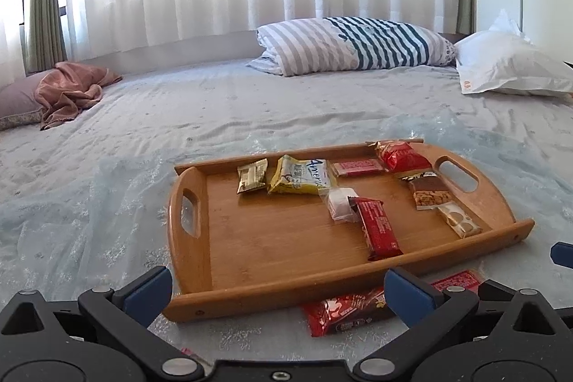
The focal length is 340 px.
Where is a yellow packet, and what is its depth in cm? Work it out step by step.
Location: (303, 181)
Endpoints: (274, 173), (330, 176)
Size in the image = √((330 − 274)² + (176 − 173)²) = 56 px
Real size ≈ 6.9 cm
Depth = focal length × real size / size in the image = 340 × 6.9 / 56 = 41.9 cm
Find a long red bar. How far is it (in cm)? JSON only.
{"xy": [380, 226], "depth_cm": 30.5}
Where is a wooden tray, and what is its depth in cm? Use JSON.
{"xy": [265, 246], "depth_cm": 32.0}
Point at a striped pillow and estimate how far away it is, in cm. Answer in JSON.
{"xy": [355, 45], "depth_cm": 124.9}
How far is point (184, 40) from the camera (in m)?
1.53
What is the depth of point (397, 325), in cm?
23.2
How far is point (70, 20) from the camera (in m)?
1.30
